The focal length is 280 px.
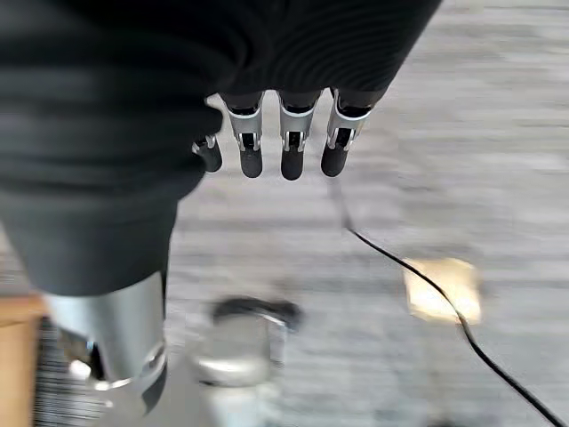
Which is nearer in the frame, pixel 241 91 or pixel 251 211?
pixel 241 91

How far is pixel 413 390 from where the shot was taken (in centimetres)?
53.6

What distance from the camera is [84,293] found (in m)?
0.061

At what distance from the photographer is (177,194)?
0.210ft

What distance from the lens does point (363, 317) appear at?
0.552 meters

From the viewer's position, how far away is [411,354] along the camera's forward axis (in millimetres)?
541

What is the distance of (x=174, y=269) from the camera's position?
1.915 feet

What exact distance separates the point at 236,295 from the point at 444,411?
1.484ft

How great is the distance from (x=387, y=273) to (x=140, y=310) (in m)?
0.560

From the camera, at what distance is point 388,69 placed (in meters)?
0.086

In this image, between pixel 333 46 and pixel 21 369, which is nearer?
pixel 333 46

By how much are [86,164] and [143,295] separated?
3.6 centimetres

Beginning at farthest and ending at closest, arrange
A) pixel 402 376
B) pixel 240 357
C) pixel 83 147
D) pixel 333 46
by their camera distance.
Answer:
pixel 402 376
pixel 240 357
pixel 333 46
pixel 83 147

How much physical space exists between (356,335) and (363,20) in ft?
1.864

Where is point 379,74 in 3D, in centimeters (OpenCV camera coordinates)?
(3.4, -4.7, 8.7)

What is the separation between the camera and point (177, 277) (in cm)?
57.9

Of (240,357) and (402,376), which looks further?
(402,376)

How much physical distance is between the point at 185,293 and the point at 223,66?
56.6 centimetres

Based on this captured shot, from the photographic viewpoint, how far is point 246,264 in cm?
57.3

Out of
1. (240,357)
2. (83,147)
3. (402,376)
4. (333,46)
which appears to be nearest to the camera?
(83,147)

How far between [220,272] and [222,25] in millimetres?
546

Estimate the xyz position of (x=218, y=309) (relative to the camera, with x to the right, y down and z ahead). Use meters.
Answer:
(-0.106, 0.167, 0.569)

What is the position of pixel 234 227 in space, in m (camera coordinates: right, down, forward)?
(-0.076, 0.001, 0.583)
